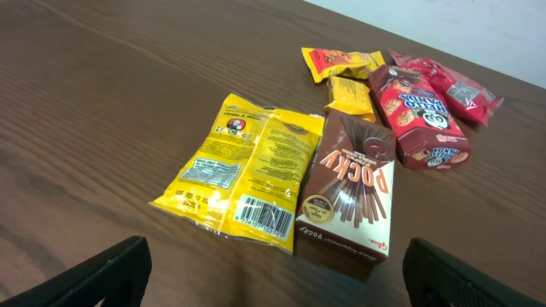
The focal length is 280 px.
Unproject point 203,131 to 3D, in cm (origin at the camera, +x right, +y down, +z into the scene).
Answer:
(-7.5, -2.4, 29.0)

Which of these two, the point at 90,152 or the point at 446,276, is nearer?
the point at 446,276

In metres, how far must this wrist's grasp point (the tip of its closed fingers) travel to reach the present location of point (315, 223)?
0.123

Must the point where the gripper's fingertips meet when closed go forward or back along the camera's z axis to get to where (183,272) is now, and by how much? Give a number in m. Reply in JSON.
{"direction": "forward", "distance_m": 0.104}

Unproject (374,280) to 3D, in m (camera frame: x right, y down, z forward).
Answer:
(0.079, 0.100, 0.218)

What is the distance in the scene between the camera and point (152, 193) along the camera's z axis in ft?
0.772

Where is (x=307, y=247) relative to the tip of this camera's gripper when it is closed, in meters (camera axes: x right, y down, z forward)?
(0.028, 0.043, 0.132)

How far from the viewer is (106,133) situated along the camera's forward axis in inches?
10.55

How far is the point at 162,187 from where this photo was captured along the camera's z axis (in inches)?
9.46

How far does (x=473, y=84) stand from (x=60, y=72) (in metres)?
0.525

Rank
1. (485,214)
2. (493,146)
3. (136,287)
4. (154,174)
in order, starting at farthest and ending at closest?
(493,146)
(485,214)
(154,174)
(136,287)

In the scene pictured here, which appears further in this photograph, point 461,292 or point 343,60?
point 343,60

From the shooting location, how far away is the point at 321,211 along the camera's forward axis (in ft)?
0.720

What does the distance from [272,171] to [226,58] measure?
8.73 inches

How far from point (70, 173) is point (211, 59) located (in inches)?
8.77

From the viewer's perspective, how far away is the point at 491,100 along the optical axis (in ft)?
1.215

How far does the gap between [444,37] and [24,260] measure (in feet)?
2.193

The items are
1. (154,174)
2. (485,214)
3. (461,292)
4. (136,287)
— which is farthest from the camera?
(485,214)

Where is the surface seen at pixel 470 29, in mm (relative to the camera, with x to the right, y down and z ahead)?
(357, -228, 501)

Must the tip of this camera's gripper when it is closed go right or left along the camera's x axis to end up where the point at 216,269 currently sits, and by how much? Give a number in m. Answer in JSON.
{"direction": "left", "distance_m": 0.043}

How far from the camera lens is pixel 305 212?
0.217 m

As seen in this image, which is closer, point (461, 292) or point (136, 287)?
point (461, 292)

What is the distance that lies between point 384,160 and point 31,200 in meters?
0.301

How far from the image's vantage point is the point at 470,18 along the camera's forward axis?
1.607ft

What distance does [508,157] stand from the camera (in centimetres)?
34.7

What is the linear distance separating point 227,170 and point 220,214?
0.040 m

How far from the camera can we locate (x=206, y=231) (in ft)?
0.727
